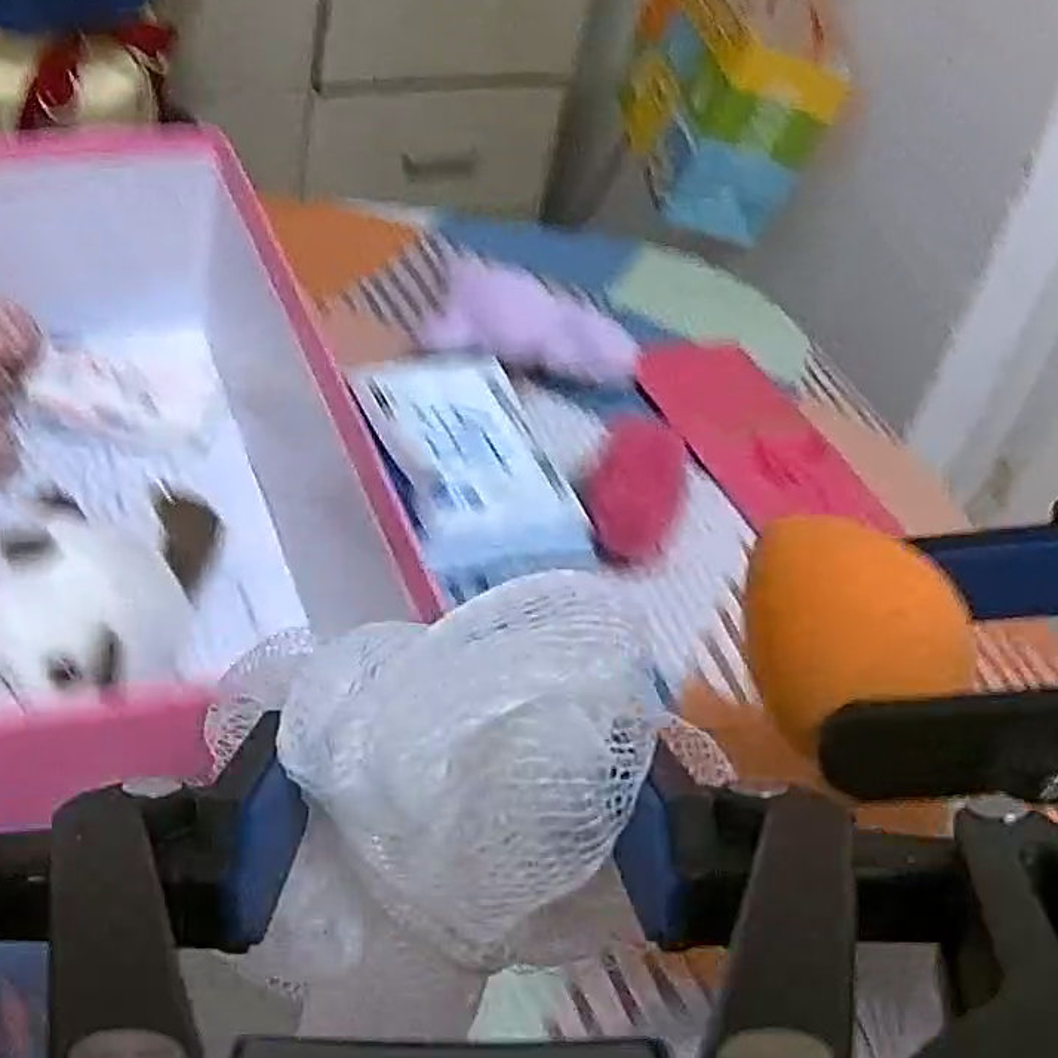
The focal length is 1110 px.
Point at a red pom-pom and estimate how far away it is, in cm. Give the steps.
Position in the image: (640, 486)
Edge pixels: (588, 473), (682, 514)
Apparent span = √((682 − 588)² + (514 − 473)²) = 103 px
Physical span ≈ 4.3 cm
Depth = focal length × physical span / apparent span = 1110 × 4.3 / 103 = 46.3 cm
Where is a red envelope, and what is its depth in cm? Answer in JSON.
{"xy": [774, 449], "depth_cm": 54.5}
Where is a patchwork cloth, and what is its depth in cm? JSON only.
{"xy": [388, 264], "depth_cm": 63.0}
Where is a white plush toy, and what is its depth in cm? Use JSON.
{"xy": [92, 605], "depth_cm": 31.5}
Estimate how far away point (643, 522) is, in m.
0.444
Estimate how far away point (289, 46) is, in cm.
112.1
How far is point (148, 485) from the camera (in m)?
0.443
